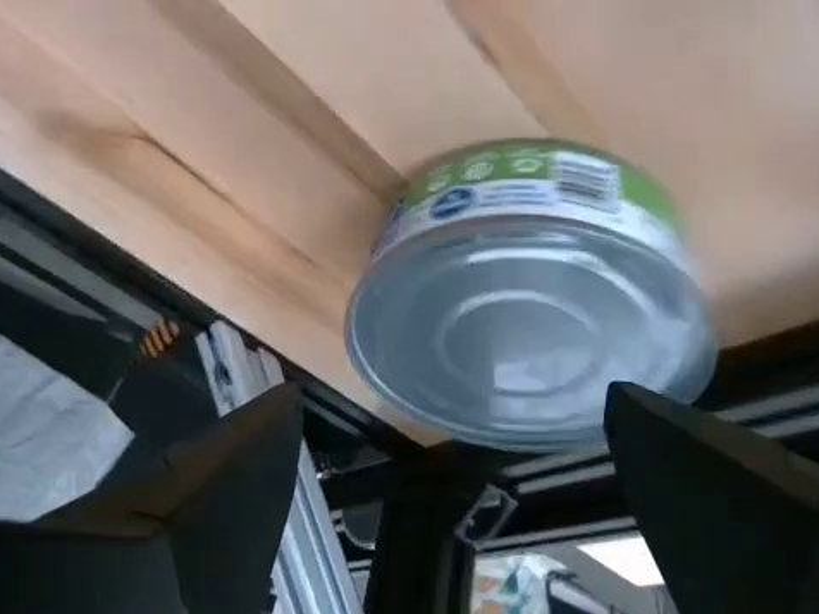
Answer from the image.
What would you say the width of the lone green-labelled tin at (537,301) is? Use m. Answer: 0.082 m
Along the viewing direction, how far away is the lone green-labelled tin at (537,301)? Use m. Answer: 0.126 m
